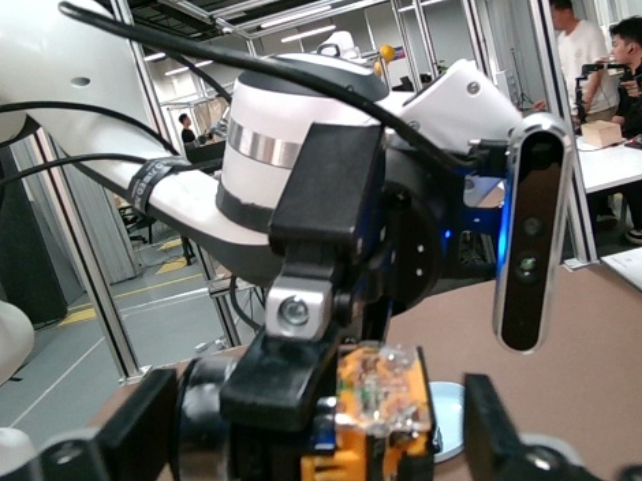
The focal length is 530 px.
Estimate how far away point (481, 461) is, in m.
0.124
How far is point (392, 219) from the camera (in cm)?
22.6
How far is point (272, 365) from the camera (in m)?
0.146
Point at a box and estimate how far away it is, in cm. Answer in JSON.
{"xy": [600, 133], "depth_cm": 252.5}
